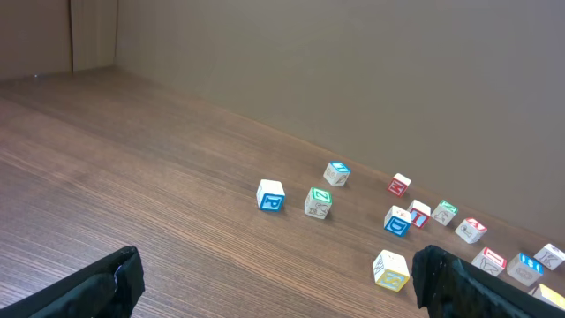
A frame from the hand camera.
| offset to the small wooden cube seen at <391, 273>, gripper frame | 12.6 cm right; 19.2 cm down; 16.9 cm forward |
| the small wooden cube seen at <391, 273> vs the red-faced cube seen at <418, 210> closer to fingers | the small wooden cube |
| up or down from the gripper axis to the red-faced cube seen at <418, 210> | down |
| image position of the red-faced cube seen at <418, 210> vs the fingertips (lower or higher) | higher |
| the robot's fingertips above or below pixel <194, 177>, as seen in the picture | below |
